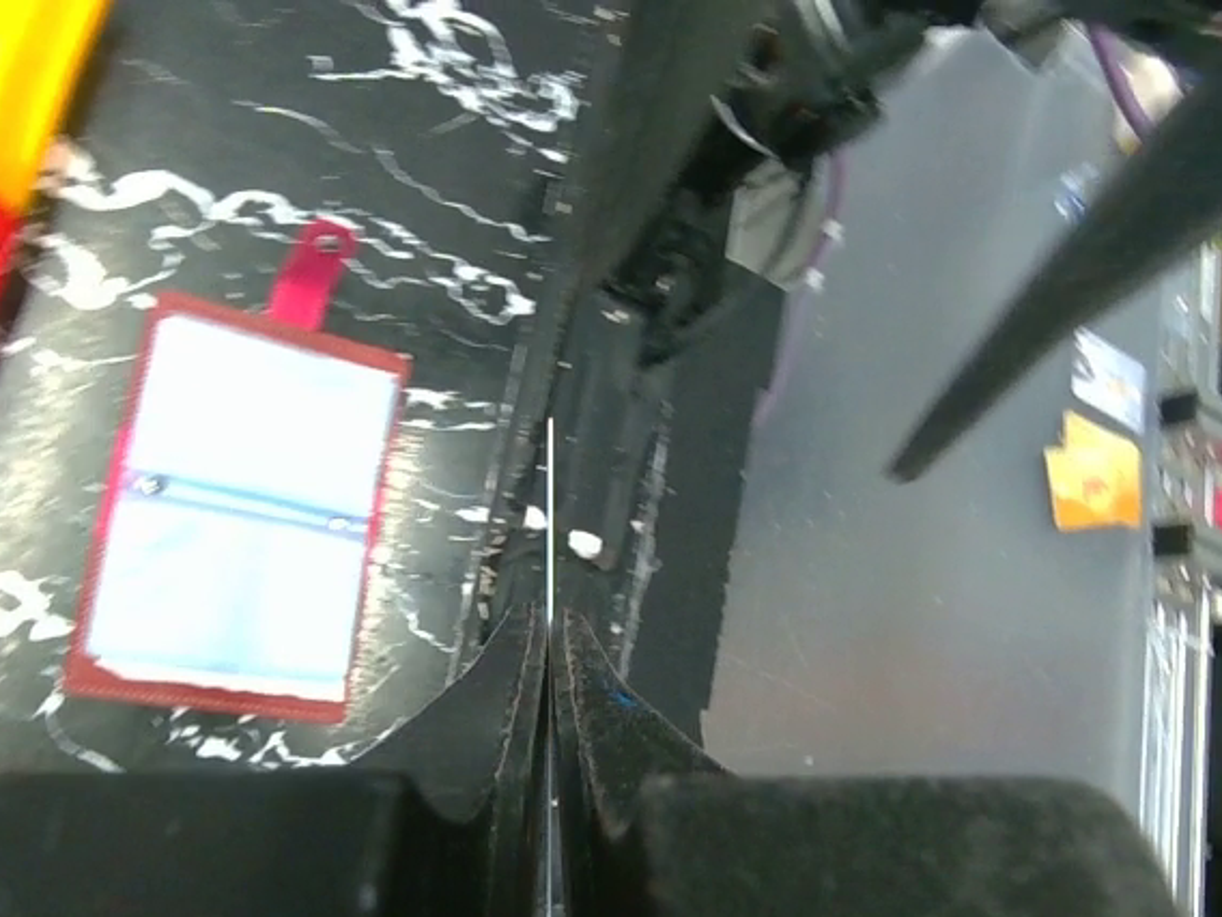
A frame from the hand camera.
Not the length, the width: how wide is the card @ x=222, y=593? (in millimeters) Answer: The real-world width of the card @ x=222, y=593 is close to 101 millimeters.
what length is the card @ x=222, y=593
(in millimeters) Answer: The real-world length of the card @ x=222, y=593 comes to approximately 157 millimeters.
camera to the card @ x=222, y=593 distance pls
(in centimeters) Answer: The estimated depth of the card @ x=222, y=593 from the camera is 32.8 centimeters.
